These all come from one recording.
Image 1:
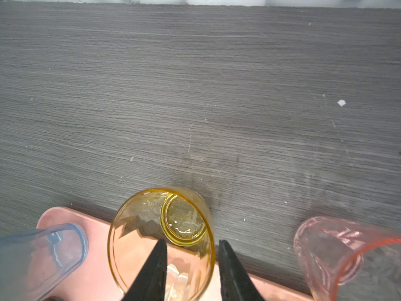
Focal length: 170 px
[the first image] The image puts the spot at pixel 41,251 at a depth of 6.4 inches.
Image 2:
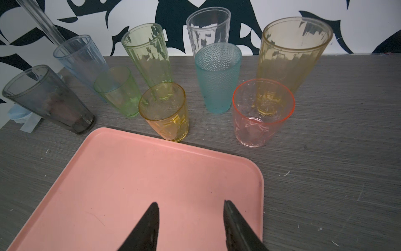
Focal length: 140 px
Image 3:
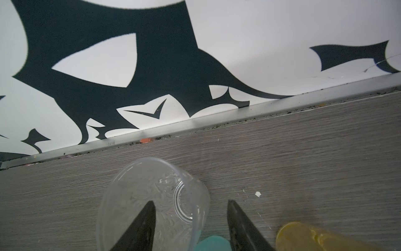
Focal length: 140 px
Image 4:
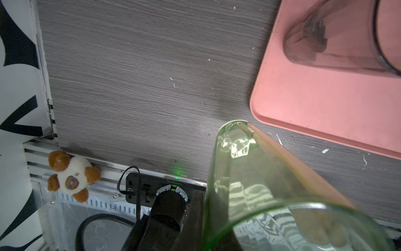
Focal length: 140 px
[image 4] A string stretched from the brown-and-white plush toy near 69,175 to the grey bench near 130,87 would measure 7.6 inches.
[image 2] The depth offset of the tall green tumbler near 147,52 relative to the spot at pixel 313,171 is 1.6 inches.
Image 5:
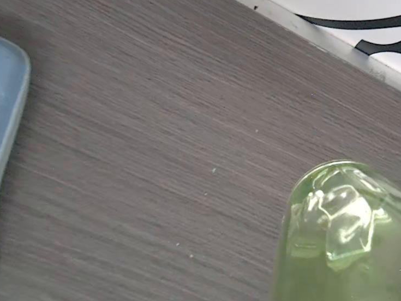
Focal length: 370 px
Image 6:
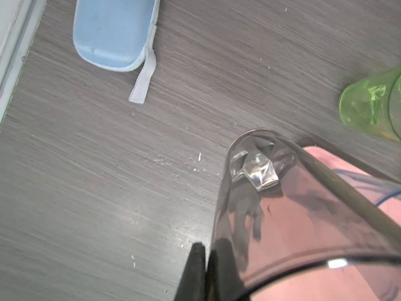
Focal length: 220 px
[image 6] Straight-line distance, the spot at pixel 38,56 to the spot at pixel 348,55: 15.8 inches.
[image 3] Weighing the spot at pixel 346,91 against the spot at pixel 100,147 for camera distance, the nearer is the spot at pixel 346,91.
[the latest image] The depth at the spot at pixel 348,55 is 11.0 inches.
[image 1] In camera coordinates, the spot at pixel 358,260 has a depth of 7.1 inches.
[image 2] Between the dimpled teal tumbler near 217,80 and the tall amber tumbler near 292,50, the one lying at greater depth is the dimpled teal tumbler.
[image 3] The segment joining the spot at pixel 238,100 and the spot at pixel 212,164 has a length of 4.7 inches.
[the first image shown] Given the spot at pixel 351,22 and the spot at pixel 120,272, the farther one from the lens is the spot at pixel 351,22.
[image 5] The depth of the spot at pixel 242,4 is 14.7 inches.
